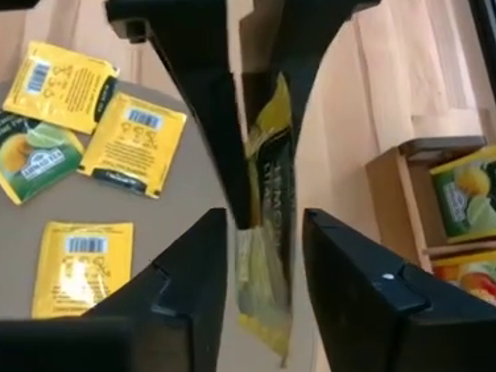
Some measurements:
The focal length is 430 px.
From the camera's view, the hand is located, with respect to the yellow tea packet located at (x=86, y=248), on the right.
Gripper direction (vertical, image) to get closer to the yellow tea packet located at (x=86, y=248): down.
